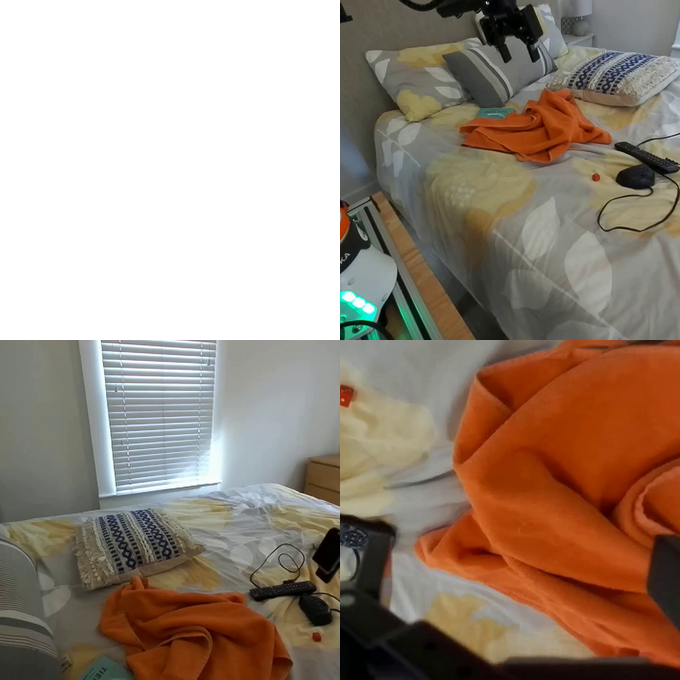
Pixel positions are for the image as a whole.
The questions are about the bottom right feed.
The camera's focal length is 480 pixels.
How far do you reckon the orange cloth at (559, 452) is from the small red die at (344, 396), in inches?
8.8
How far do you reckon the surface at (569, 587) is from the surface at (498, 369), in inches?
9.7
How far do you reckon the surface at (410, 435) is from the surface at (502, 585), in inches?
9.9
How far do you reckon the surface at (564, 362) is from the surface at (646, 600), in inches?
11.0
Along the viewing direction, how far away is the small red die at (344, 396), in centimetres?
46.8
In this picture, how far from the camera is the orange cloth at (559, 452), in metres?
0.476
